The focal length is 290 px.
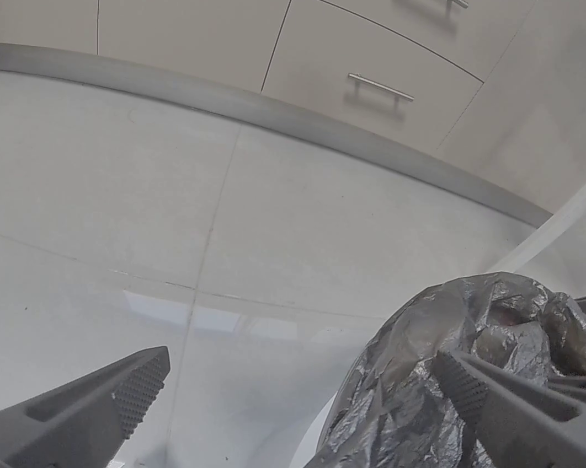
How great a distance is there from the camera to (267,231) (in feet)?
1.604

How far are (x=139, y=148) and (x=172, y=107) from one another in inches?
7.23

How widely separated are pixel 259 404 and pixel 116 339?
18.9cm

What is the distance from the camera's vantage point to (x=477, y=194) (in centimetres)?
83.9

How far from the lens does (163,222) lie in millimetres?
427

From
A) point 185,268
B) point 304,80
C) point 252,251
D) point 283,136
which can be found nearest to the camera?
point 185,268

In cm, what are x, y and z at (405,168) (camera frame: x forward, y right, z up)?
(78.2, 32.9, 18.9)

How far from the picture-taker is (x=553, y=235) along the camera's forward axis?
39.2cm

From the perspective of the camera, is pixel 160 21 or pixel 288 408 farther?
pixel 160 21

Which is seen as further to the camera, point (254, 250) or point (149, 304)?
point (254, 250)

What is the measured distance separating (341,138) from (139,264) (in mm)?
562

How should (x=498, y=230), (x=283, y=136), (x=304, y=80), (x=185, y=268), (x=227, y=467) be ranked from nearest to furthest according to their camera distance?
(x=227, y=467), (x=185, y=268), (x=304, y=80), (x=283, y=136), (x=498, y=230)

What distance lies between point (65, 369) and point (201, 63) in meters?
0.572

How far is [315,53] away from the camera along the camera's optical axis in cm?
49.8

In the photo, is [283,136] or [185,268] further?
[283,136]

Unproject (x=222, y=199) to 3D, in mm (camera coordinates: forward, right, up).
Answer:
(500, -126, 62)

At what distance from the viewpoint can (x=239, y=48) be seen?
1.609 feet

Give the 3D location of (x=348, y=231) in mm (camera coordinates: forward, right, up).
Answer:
(557, 109, 4)

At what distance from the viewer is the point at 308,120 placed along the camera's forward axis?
0.668 meters

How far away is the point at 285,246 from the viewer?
482 millimetres

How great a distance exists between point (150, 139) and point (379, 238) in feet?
1.698

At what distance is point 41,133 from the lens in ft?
1.435

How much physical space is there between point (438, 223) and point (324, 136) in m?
0.373
